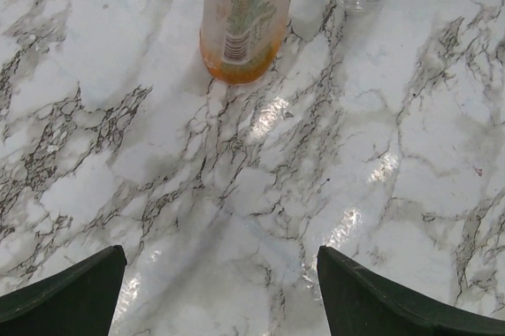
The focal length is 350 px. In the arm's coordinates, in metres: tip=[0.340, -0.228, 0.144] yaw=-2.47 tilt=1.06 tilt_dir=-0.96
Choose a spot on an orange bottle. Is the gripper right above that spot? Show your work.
Orange bottle: at (241, 39)
Spot straight below the gripper: (208, 264)
Error right in the image ≈ 0.016 m
Error up in the image ≈ 0.141 m
Image right, in the arm's axes = (cos(yaw), sin(yaw)) = (cos(-2.47), sin(-2.47)) = (-0.783, -0.622)
Image up, in the arm's axes = (-sin(yaw), cos(yaw)) = (0.622, -0.783)
Move = error right * image right + error up * image up = 0.016 * (-0.783, -0.622) + 0.141 * (0.622, -0.783) = (0.075, -0.120) m
Target = tip + move = (0.340, -0.228) + (0.075, -0.120) = (0.415, -0.348) m
Length of the move = sqrt(0.075^2 + (-0.120)^2) = 0.142 m
Lined up (within 0.02 m)? 0.142 >= 0.02, so no
